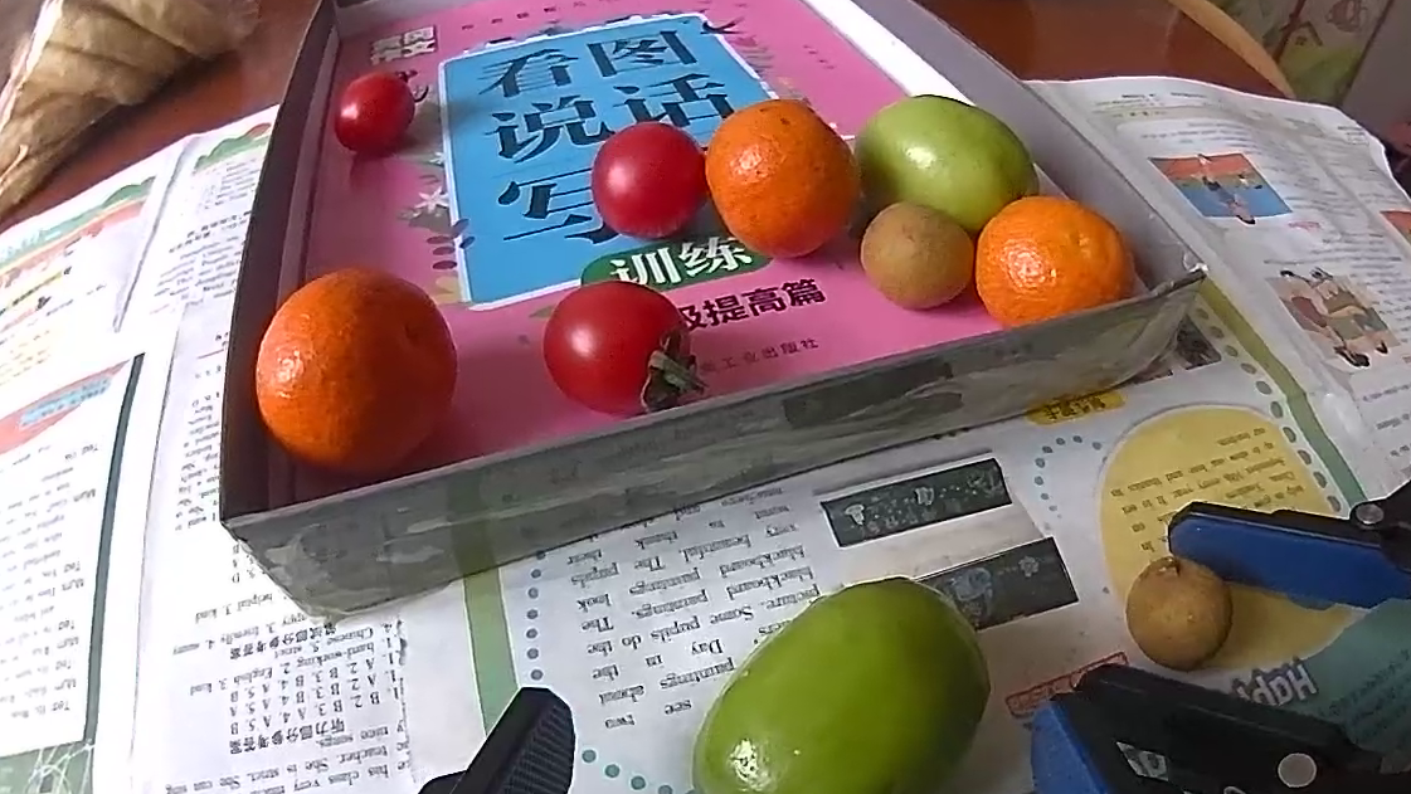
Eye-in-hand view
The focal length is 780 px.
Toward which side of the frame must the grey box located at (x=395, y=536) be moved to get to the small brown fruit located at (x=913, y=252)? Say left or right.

right

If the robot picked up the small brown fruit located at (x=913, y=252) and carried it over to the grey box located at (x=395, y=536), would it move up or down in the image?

down

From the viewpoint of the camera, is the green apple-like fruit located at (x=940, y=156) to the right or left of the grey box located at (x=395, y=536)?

right

